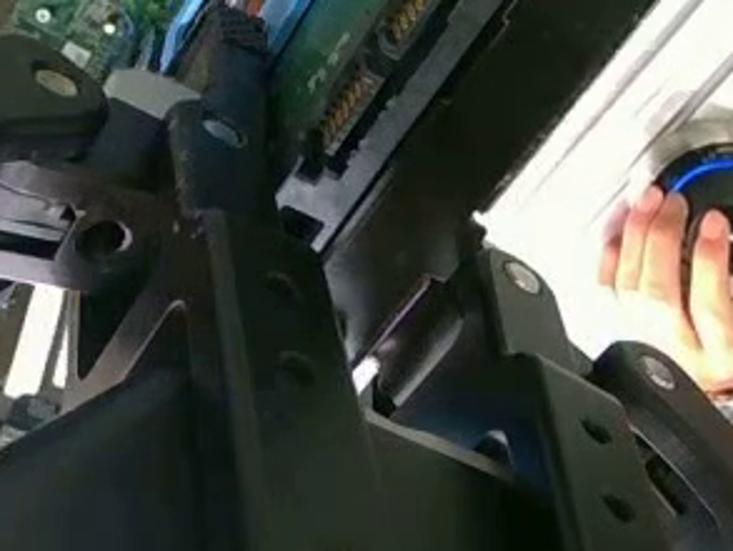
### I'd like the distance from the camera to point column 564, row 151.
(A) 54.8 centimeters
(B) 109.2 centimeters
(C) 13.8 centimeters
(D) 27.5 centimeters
A

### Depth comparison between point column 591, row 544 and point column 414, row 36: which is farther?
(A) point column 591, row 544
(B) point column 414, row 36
B

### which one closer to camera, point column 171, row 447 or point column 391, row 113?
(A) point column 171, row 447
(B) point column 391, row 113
A

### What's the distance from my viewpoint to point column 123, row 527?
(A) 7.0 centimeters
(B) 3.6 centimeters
A

